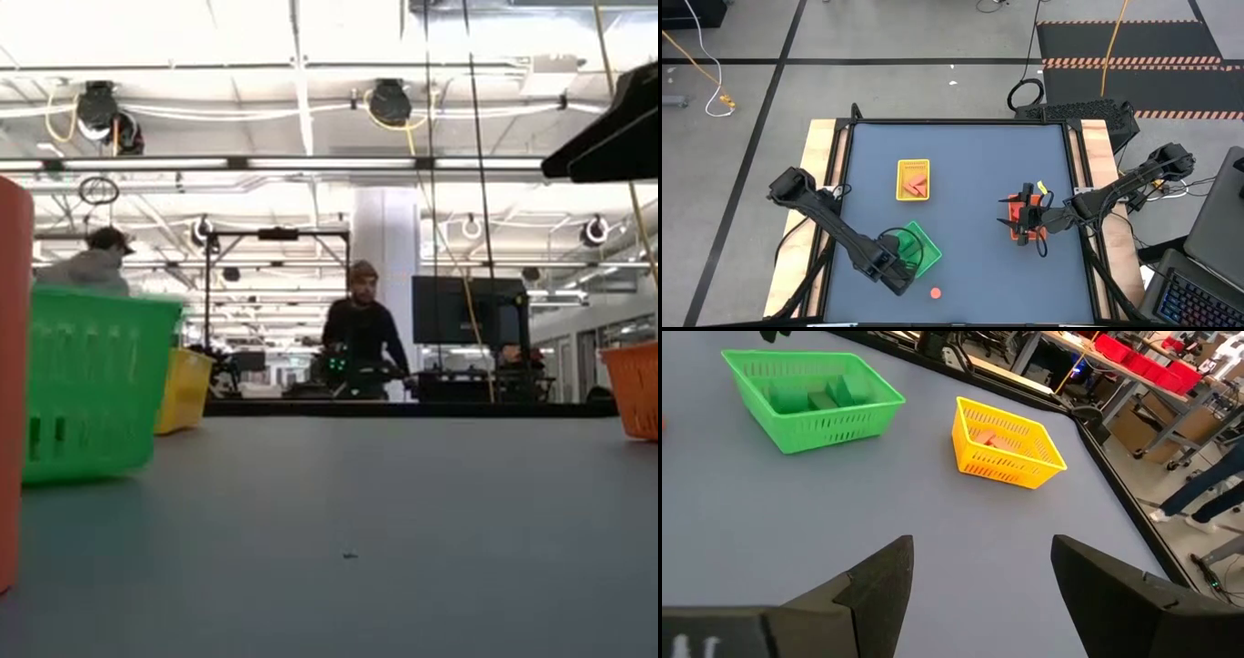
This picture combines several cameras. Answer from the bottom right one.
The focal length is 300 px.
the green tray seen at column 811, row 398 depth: 35.5 centimeters
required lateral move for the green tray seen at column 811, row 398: Left
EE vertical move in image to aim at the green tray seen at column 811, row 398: Up
